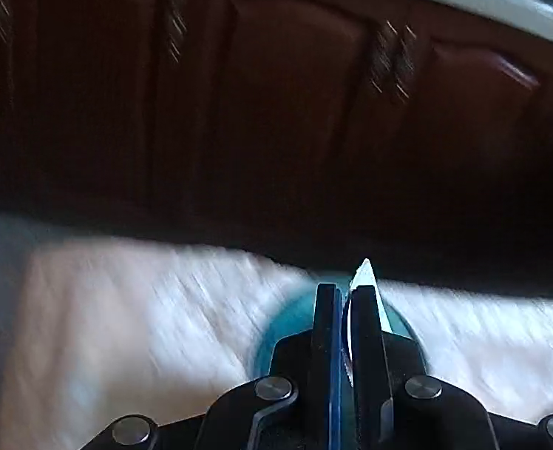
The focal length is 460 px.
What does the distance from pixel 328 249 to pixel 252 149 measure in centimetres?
33.2

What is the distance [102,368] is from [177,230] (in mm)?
787

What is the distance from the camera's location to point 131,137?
0.932 m

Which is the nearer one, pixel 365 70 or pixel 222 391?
pixel 222 391

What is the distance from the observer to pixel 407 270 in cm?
115.1

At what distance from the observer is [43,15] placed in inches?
29.54

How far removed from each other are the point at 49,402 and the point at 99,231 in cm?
87.3

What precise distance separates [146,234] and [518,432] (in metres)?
1.112

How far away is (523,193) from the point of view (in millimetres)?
967

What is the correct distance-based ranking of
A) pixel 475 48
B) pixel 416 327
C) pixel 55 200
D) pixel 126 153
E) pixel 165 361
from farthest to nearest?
pixel 55 200, pixel 126 153, pixel 475 48, pixel 416 327, pixel 165 361

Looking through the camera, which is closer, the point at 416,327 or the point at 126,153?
the point at 416,327

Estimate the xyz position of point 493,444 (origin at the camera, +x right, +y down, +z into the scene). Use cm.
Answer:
(3.4, 3.7, 6.2)

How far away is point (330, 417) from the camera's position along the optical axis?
0.077 meters

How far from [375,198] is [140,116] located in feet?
1.775

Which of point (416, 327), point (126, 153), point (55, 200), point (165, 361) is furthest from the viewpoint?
point (55, 200)

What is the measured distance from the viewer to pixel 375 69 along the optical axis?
808mm

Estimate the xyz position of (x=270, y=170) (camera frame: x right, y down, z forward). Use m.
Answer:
(-0.013, -0.116, 0.971)

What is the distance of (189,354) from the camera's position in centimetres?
34.9

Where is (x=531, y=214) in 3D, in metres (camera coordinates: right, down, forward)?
(0.627, -0.019, 1.004)

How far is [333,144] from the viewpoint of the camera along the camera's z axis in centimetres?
92.1

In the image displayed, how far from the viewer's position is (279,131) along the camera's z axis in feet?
2.979

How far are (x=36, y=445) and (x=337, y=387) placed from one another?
0.307m

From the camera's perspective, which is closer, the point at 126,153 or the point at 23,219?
the point at 126,153
